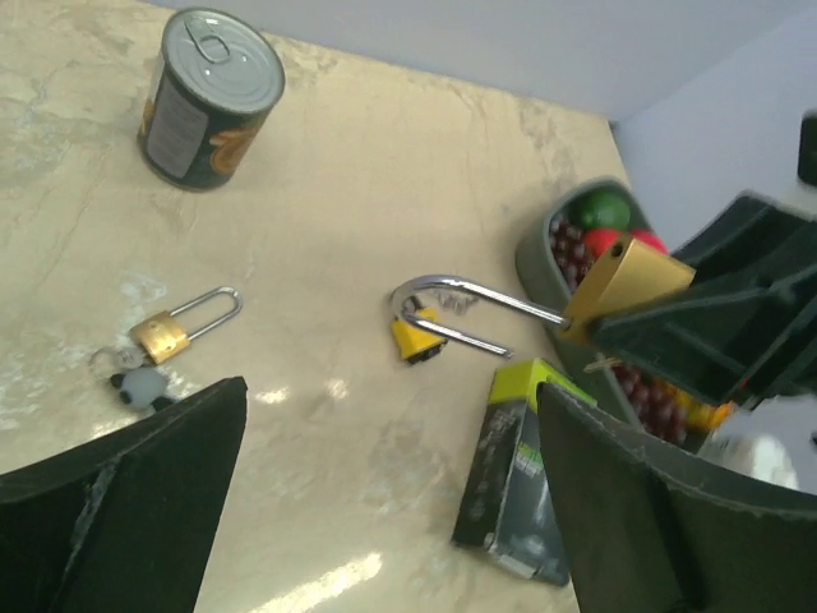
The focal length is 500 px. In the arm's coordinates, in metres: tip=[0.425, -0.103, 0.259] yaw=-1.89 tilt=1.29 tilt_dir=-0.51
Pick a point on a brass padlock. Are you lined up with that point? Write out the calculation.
Brass padlock: at (631, 275)
Spot straight below the gripper: (201, 461)
Error right in the picture ≈ 0.122 m
Error up in the picture ≈ 0.068 m
Picture right, in the arm's axes = (cos(yaw), sin(yaw)) = (cos(-1.89), sin(-1.89)) = (-0.314, -0.949)
Picture up, in the arm's axes = (-sin(yaw), cos(yaw)) = (0.949, -0.314)
Move = error right · picture right + error up · picture up = 0.122 · (-0.314, -0.949) + 0.068 · (0.949, -0.314) = (0.026, -0.137) m
Target = tip + move = (0.425, -0.103) + (0.026, -0.137) = (0.451, -0.240) m
Distance to move = √(0.026² + (-0.137)²) = 0.139 m
Lined up (within 0.02 m)? 0.139 ≥ 0.02, so no
